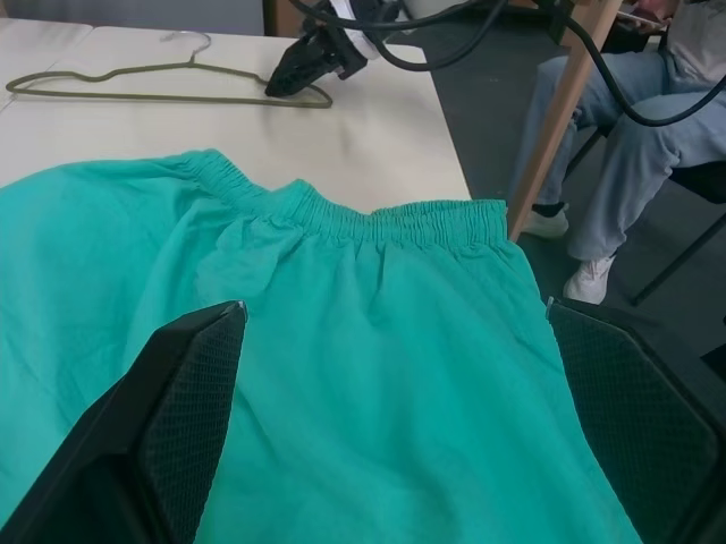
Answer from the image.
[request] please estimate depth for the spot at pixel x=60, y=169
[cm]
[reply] Looks like 27.6 centimeters.
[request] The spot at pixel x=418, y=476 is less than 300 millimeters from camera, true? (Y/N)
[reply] Y
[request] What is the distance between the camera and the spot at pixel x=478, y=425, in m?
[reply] The camera is 0.192 meters from the spot at pixel x=478, y=425.
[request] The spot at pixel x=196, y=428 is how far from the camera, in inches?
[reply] It's 2.9 inches away.
